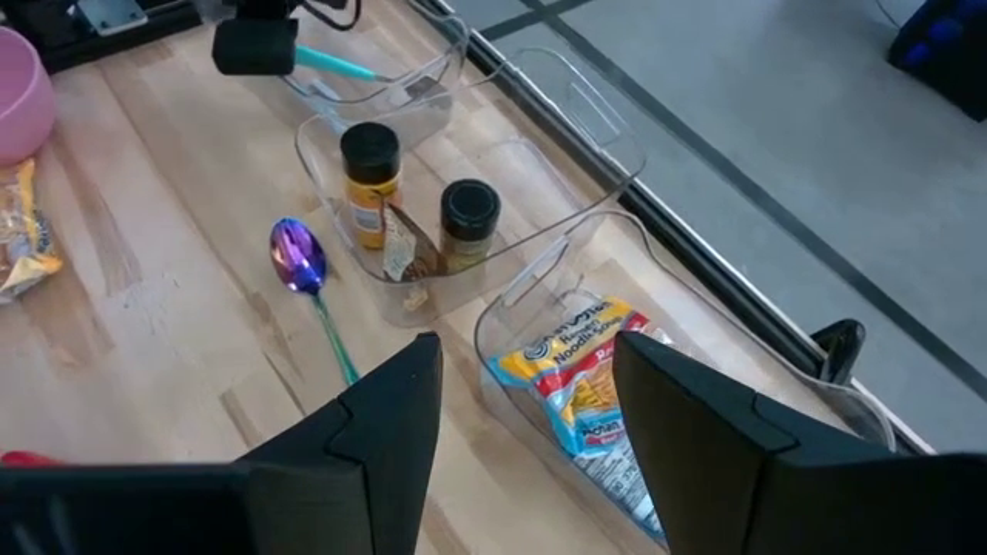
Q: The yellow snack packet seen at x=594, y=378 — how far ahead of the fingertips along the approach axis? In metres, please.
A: 0.216 metres
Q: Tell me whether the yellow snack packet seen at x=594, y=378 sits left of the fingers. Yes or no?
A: no
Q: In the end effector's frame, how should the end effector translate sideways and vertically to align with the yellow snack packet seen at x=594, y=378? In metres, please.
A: 0.063 metres right; 0.141 metres down
